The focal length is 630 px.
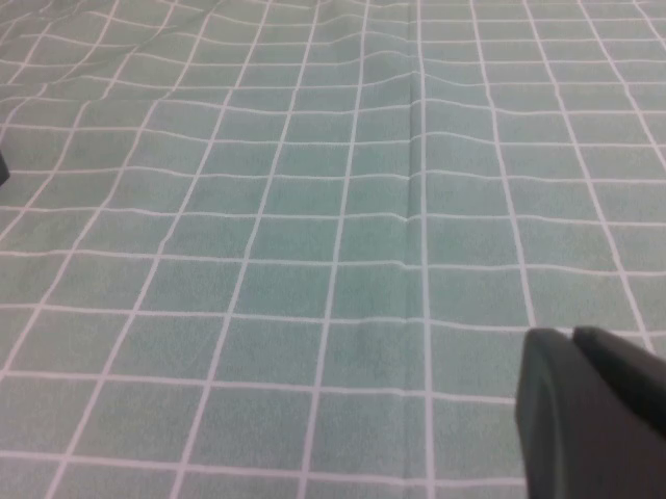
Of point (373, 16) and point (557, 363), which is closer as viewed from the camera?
point (557, 363)

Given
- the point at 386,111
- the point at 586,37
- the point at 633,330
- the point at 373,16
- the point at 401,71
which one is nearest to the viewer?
the point at 633,330

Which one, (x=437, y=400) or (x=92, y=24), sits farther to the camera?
(x=92, y=24)

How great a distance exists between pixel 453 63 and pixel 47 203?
31.2 centimetres

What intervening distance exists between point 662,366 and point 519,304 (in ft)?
0.711

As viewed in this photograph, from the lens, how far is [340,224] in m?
0.354

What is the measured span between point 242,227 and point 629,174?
0.230 m

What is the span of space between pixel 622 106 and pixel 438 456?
30.6 centimetres

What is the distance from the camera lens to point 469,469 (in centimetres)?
23.9

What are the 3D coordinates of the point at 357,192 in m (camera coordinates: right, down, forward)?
(0.020, -0.038, 0.375)

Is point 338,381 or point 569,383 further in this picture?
point 338,381

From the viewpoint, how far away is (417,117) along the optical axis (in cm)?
43.3

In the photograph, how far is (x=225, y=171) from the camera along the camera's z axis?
0.399 m

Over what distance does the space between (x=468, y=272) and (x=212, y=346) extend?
13.2cm

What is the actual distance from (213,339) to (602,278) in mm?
191

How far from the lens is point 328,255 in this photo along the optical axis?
335mm

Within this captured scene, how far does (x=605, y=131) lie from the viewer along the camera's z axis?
0.411 m

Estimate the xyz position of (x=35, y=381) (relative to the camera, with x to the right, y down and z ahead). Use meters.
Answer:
(-0.128, 0.055, 0.282)

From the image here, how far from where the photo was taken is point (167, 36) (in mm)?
550

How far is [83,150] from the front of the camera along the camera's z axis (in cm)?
41.9

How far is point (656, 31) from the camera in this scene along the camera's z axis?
520mm

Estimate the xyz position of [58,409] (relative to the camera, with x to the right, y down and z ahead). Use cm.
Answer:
(-11.3, 6.5, 27.0)

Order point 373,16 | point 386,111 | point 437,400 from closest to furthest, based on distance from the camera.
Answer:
1. point 437,400
2. point 386,111
3. point 373,16
